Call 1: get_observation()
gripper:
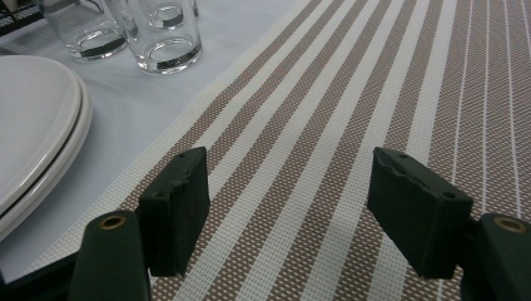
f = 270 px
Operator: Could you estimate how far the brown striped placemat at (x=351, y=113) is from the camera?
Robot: 17.2 centimeters
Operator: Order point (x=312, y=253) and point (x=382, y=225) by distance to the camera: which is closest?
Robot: point (x=382, y=225)
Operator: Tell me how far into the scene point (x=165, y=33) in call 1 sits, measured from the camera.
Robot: 20.2 centimeters
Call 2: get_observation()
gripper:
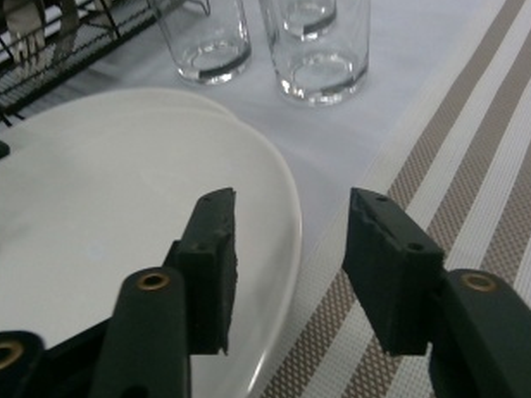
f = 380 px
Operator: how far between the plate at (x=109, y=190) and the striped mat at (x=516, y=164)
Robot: 20.6 centimeters
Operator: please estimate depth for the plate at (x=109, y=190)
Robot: 20.9 centimeters
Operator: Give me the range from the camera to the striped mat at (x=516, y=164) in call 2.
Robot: 17.1 centimeters
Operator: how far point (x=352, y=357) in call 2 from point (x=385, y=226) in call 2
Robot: 7.2 centimeters
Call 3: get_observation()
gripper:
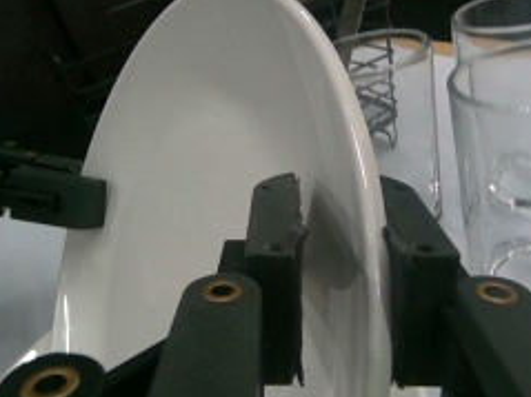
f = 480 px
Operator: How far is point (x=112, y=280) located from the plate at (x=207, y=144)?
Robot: 8.5 centimeters
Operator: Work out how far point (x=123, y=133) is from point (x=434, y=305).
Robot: 17.6 centimeters
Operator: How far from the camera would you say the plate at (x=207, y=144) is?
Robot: 18.5 centimeters
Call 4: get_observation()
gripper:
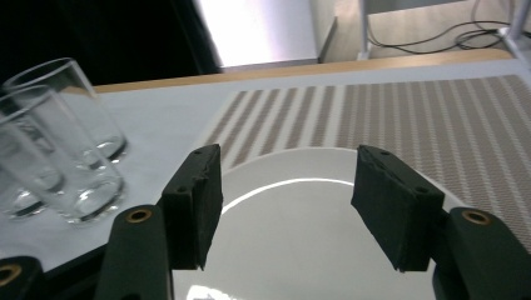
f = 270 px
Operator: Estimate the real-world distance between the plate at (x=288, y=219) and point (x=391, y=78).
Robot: 20.7 centimeters
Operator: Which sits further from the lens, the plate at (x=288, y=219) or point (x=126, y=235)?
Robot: the plate at (x=288, y=219)
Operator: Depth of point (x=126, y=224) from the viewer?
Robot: 6.4 centimeters
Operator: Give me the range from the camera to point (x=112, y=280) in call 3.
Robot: 22.5 centimeters
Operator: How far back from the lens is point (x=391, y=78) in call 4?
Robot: 29.9 centimeters
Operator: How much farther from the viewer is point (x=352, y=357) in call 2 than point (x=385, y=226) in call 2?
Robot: 5.1 centimeters
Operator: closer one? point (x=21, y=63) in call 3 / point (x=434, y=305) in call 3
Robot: point (x=434, y=305) in call 3
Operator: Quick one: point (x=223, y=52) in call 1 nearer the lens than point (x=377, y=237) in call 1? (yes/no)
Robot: no
